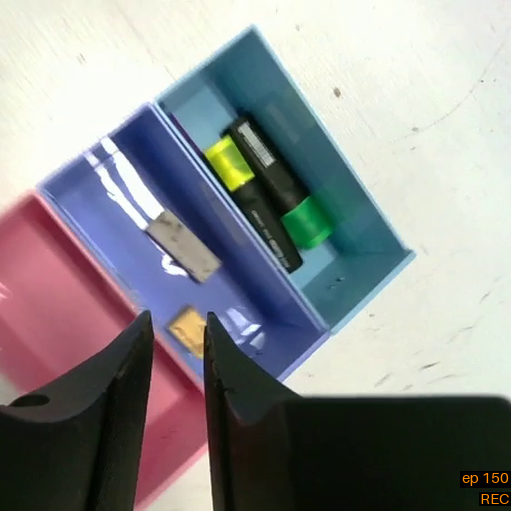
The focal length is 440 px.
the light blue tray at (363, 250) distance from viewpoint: 31 centimeters
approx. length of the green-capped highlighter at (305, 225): 10 centimeters
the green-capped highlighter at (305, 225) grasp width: 2 centimeters
